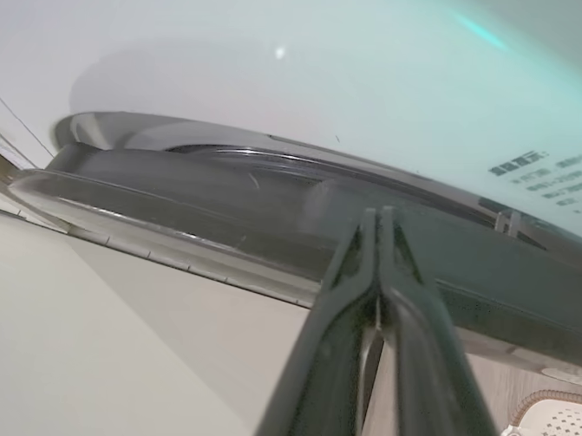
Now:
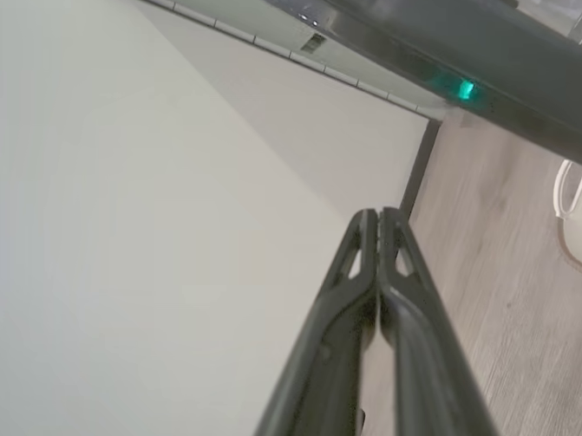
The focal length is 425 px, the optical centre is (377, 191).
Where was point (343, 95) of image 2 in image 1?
[281, 313]
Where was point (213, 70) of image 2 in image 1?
[141, 300]
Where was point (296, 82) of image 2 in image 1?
[231, 305]
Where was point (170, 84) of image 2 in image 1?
[91, 319]
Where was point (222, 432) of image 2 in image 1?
out of view
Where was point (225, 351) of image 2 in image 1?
out of view
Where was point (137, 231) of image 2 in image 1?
out of view
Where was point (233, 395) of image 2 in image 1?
out of view
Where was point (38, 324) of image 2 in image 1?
out of view
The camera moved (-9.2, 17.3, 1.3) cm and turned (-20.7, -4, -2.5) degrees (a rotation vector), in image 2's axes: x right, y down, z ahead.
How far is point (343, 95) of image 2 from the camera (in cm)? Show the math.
In image 1: (281, 313)
Lens distortion: small
Without the rotation = (281, 313) rotated by (20.7, 4, 2.5) degrees = (313, 152)
Disparity in y = 152 − 95 = 57 px
Pixels from centre = 152 − 191 = -39 px
Depth = (focal length × move down − pixels from centre × move ahead) ÷ disparity = (425 × 17.3 − (-39) × 1.3) ÷ 57 = (7352.5 − (-50.7)) ÷ 57 = 7403.2 ÷ 57 = 129.9 cm
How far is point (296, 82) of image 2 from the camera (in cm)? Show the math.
In image 1: (231, 305)
Lens distortion: small
Without the rotation = (231, 305) rotated by (20.7, 4, 2.5) degrees = (266, 142)
Disparity in y = 142 − 82 = 60 px
Pixels from centre = 142 − 191 = -49 px
Depth = (focal length × move down − pixels from centre × move ahead) ÷ disparity = (425 × 17.3 − (-49) × 1.3) ÷ 60 = (7352.5 − (-63.7)) ÷ 60 = 7416.2 ÷ 60 = 123.6 cm
